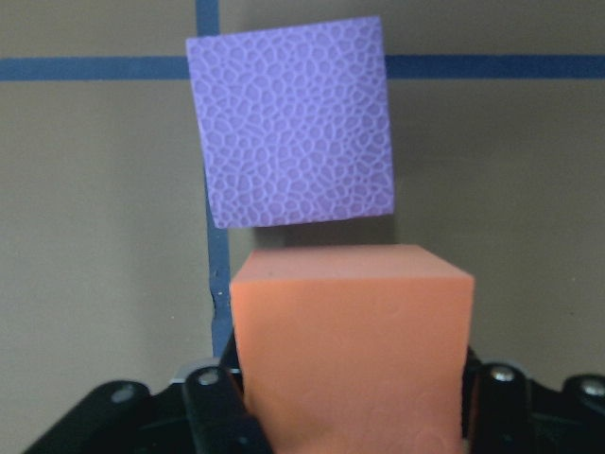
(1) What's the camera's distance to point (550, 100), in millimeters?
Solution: 190 mm.
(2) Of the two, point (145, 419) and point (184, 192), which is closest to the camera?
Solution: Point (145, 419).
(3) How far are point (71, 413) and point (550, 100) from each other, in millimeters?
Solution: 205 mm.
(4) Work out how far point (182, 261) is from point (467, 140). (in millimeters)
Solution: 142 mm.
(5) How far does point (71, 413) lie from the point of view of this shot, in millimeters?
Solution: 95 mm.
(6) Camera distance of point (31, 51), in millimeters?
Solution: 195 mm.
